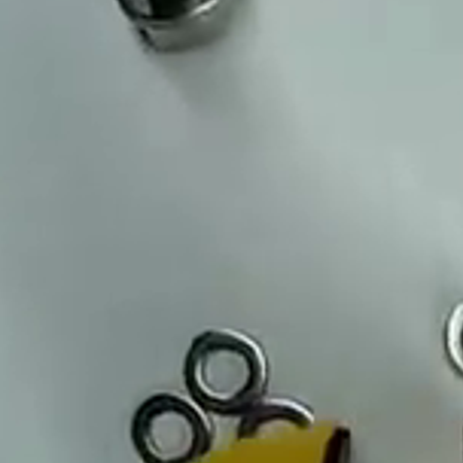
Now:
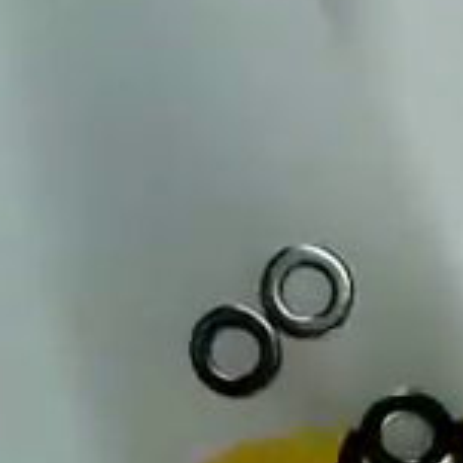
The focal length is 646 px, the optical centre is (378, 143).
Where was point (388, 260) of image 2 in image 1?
[292, 330]
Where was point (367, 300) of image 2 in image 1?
[278, 371]
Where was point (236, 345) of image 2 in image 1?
[171, 428]
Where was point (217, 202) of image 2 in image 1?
[134, 304]
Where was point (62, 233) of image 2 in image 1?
[9, 354]
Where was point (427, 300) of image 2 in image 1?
[335, 357]
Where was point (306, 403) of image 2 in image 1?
out of view
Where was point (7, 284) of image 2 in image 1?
out of view
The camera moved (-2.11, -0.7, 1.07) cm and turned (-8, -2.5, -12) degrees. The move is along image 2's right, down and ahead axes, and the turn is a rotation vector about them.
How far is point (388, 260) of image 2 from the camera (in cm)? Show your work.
In image 1: (292, 330)
Lens distortion: too large to triangulate
Depth ≈ 13.3 cm
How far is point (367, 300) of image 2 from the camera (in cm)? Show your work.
In image 1: (278, 371)
Lens distortion: too large to triangulate
Depth ≈ 13.1 cm
